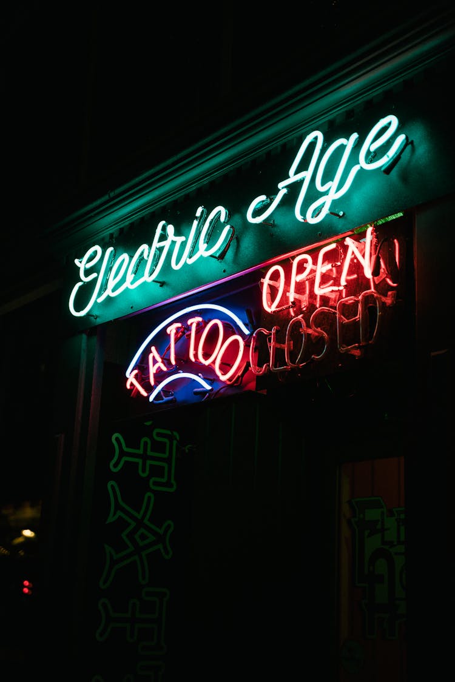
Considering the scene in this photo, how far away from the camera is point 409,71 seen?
4.52 meters

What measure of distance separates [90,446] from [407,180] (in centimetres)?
381

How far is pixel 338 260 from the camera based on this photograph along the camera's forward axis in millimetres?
4836

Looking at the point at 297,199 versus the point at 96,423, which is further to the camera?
the point at 96,423

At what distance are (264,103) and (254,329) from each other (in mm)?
1778

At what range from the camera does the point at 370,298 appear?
14.4 feet

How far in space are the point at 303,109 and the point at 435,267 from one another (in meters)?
1.88

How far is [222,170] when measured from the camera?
5863mm

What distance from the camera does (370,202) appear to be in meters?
4.48

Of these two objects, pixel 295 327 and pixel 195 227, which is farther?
pixel 195 227

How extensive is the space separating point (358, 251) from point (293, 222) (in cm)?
70

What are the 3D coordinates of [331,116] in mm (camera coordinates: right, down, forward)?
(765, -1651, 5047)

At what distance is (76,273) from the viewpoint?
23.5 feet

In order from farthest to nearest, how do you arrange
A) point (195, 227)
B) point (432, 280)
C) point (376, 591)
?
1. point (195, 227)
2. point (376, 591)
3. point (432, 280)

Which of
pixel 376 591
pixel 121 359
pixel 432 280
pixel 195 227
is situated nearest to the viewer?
pixel 432 280

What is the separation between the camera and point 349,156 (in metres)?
4.71

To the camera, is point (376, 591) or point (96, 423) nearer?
point (376, 591)

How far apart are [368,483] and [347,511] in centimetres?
28

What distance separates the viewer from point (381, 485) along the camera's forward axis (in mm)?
5176

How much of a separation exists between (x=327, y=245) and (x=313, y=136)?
2.75ft

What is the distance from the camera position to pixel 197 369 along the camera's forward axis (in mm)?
6180

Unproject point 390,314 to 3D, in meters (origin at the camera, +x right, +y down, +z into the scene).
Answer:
(1.01, -0.16, 4.25)

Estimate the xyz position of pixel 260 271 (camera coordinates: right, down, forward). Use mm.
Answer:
(278, -582, 5770)
